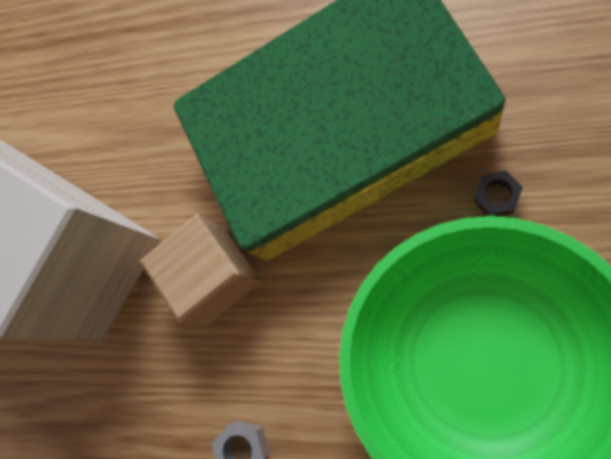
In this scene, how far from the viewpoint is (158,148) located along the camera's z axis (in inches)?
8.94

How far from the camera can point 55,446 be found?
0.214m

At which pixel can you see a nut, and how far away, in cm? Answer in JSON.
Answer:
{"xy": [227, 454], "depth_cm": 19.4}

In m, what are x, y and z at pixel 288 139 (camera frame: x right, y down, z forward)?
(-0.006, -0.028, 0.187)

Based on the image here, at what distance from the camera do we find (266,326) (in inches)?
8.03

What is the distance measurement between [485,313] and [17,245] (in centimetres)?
14.2

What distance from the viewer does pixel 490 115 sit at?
0.177 metres

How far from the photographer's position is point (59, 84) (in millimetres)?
244

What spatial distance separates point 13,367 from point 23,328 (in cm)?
6.4

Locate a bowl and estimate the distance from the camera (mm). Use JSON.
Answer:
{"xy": [501, 372], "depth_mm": 180}

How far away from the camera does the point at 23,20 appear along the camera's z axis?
10.02 inches

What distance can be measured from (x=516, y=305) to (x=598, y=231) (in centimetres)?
3.4

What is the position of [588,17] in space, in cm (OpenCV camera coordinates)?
(9.2, -6.9, 19.9)

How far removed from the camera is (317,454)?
7.55 inches

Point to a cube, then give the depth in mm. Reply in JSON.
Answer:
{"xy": [199, 272], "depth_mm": 186}

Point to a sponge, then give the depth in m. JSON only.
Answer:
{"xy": [339, 111], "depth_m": 0.185}

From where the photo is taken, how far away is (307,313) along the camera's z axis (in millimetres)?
201
